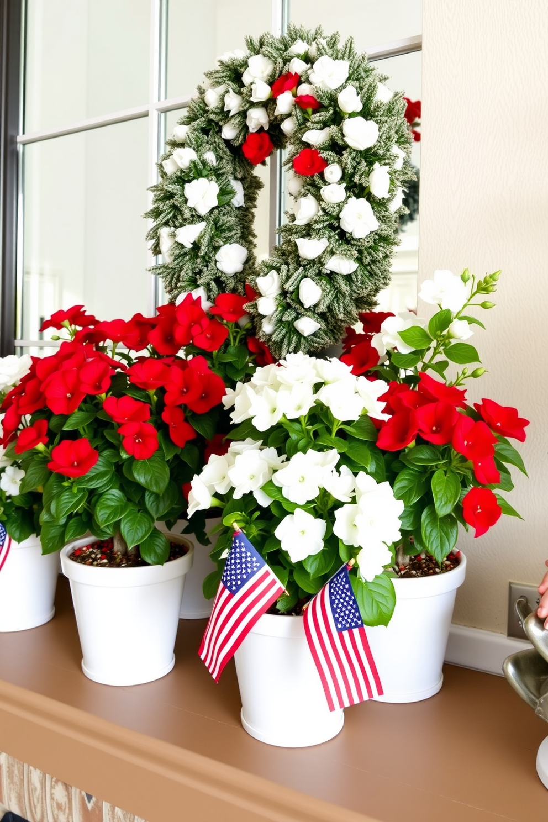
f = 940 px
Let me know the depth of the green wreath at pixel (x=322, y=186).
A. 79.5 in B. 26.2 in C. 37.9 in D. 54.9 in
D. 54.9 in
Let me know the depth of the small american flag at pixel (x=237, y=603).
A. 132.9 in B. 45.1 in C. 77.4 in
B. 45.1 in
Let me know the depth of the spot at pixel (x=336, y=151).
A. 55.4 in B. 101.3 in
A. 55.4 in
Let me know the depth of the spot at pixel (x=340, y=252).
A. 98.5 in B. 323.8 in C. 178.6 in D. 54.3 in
D. 54.3 in
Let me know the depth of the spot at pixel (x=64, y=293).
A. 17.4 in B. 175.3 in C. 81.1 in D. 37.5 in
C. 81.1 in
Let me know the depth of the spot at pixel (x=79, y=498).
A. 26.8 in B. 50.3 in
B. 50.3 in
